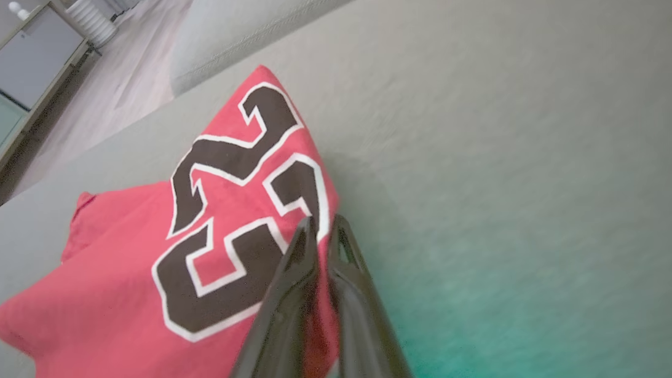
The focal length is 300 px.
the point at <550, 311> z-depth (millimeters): 100
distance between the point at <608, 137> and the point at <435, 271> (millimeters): 87
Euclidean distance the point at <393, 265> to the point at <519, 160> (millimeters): 69
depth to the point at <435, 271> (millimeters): 119
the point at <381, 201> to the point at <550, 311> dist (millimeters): 74
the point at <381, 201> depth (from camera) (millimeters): 143
